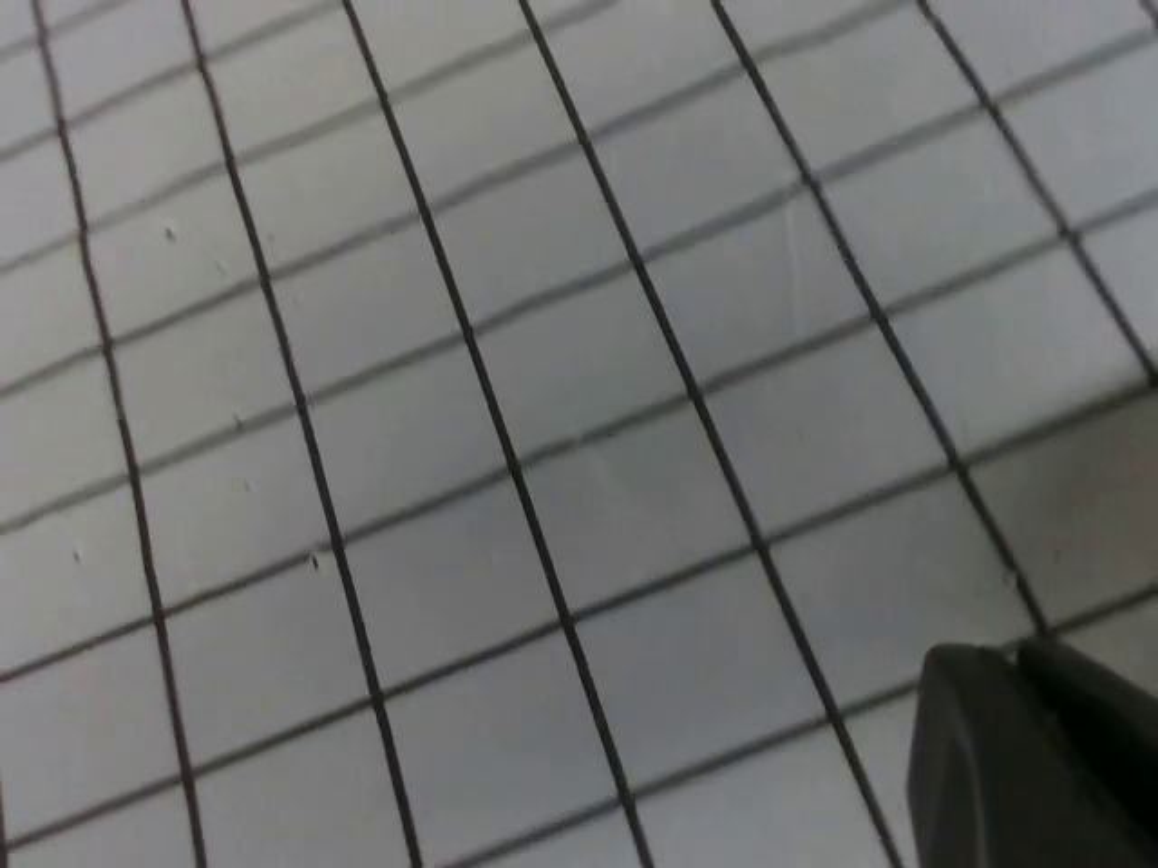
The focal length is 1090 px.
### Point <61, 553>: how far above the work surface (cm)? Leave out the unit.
0.0

